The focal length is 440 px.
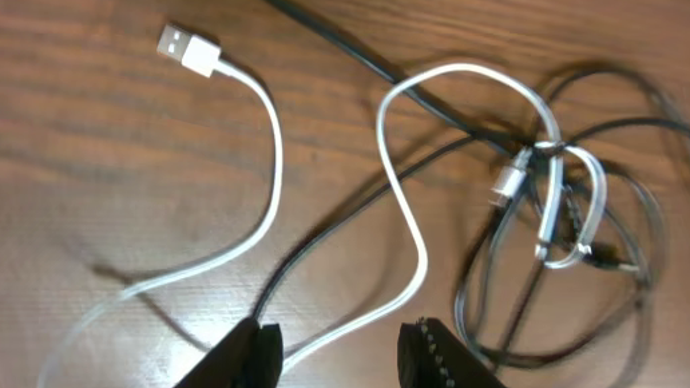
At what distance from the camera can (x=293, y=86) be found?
21.7cm

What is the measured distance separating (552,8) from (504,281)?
16.9 cm

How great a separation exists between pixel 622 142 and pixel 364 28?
0.640ft

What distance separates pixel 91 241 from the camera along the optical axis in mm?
201

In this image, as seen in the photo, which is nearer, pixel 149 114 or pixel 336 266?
pixel 149 114

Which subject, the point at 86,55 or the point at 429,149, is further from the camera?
the point at 429,149

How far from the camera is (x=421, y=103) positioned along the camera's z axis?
0.780 feet

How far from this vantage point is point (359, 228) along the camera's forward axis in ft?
0.793

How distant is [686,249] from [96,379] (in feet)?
1.321

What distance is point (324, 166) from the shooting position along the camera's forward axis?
229 millimetres

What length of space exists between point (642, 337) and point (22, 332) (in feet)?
1.320

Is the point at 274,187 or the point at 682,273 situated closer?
the point at 274,187

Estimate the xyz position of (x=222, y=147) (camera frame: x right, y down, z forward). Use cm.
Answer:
(-6.0, -2.3, 21.1)

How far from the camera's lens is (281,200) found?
0.225 metres

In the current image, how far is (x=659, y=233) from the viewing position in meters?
0.317

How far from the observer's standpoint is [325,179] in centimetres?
23.1

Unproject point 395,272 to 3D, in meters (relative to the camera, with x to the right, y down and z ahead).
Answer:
(0.029, 0.045, 0.254)

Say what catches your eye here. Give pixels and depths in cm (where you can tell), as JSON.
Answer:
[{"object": "USB plug", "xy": [189, 50], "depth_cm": 19.5}, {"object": "white cord", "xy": [408, 217]}]
